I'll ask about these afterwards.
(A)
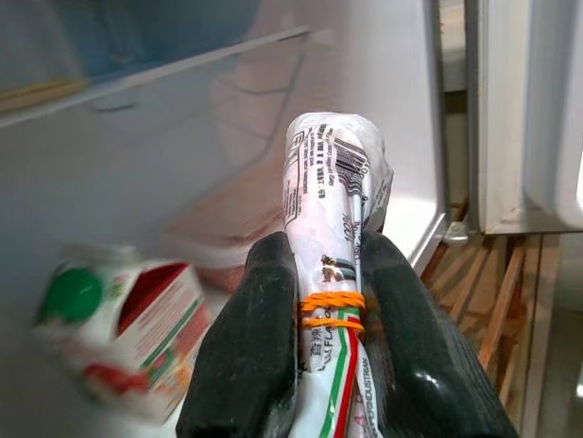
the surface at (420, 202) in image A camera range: 38.5 centimeters
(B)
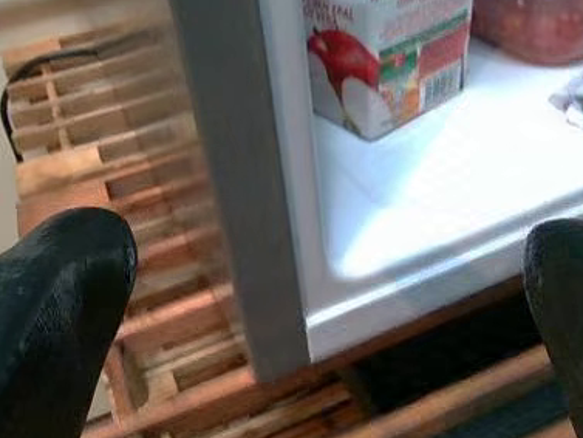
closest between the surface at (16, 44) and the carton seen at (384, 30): the carton seen at (384, 30)
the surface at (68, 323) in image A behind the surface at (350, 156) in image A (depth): 10.4 centimeters
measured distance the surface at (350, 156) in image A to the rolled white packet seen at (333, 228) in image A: 2.7 centimeters
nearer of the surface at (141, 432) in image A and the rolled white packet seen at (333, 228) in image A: the rolled white packet seen at (333, 228) in image A
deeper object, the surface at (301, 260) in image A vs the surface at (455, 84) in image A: the surface at (455, 84) in image A
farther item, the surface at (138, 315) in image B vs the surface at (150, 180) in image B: the surface at (150, 180) in image B
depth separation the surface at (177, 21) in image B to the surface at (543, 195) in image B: 11.1 centimeters
